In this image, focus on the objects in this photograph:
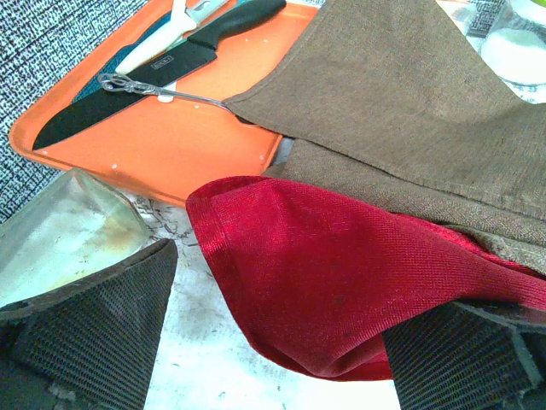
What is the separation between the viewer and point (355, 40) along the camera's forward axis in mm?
316

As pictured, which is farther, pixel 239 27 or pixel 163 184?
pixel 239 27

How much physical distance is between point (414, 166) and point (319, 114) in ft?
0.30

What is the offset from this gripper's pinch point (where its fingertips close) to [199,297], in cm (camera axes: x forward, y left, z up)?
(6.6, 4.1, -4.1)

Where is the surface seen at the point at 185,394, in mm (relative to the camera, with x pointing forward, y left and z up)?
(186, 49, -105)

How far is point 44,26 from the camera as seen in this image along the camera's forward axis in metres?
0.29

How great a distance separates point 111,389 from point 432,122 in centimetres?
28.9

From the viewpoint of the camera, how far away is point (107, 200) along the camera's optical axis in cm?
23.2

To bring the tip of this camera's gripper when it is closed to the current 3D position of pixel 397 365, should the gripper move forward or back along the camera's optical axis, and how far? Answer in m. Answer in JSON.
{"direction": "back", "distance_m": 0.039}

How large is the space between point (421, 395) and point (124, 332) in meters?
0.09

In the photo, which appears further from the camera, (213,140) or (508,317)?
(213,140)

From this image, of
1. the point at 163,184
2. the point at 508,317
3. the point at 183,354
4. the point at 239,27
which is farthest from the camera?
the point at 239,27

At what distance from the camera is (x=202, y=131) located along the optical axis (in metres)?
0.29

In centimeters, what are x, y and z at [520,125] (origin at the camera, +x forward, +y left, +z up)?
(25.9, -19.4, 6.3)

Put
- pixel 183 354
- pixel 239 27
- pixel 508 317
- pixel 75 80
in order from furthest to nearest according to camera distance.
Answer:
pixel 239 27, pixel 75 80, pixel 183 354, pixel 508 317

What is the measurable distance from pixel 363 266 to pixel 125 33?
0.39m

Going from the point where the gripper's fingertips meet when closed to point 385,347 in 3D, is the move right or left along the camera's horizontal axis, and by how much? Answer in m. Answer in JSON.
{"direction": "right", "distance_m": 0.048}

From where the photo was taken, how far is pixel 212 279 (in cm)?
22.2

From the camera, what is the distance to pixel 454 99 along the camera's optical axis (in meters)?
0.29

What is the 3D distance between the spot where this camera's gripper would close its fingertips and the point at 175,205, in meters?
0.12

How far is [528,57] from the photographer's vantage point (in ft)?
1.08

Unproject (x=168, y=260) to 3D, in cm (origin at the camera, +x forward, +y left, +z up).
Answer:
(14.1, 4.4, -2.3)

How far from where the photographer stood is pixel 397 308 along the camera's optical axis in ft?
0.30

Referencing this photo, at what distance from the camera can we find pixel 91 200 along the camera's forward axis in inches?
9.09

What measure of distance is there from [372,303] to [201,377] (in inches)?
5.36

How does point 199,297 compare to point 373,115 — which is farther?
point 373,115

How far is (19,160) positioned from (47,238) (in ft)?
0.39
